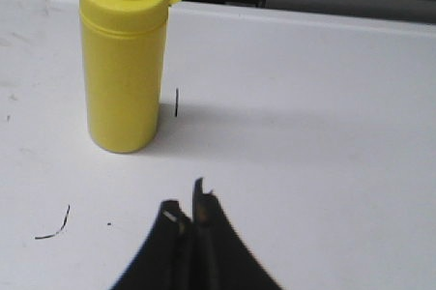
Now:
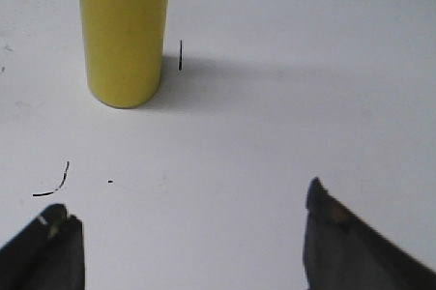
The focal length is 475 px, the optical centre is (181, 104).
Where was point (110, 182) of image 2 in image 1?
[109, 224]
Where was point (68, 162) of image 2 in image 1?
[69, 206]
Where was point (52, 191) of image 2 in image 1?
[53, 234]
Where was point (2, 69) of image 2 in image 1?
[7, 117]
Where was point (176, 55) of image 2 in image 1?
[172, 103]
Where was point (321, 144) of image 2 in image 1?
[309, 188]
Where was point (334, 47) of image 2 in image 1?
[320, 95]
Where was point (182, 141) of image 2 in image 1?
[177, 185]
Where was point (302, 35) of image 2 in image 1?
[289, 84]
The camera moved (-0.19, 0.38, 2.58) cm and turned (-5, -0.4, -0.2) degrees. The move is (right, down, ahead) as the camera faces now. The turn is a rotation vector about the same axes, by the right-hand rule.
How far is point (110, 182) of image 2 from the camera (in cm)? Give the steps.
Match in image 1: (109, 224)
Lens distortion: small
Without the rotation = (109, 224) rotated by (5, 0.4, 0.2) degrees = (113, 180)
Shift in x = 113 − 110 = 3 px, too small to triangulate
Depth by eye ≈ 36.3 cm
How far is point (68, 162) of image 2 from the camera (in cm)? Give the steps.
Match in image 1: (69, 206)
Lens distortion: small
Without the rotation = (69, 206) rotated by (5, 0.4, 0.2) degrees = (74, 163)
Shift in x = 74 − 68 = 6 px, too small to triangulate
Depth by eye ≈ 36.9 cm
